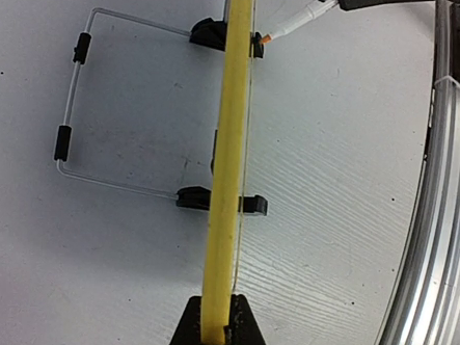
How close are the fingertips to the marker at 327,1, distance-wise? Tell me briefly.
Close to 17.0 centimeters.

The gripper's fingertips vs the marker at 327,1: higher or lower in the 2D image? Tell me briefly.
In the 2D image, the gripper's fingertips appear lower than the marker at 327,1.

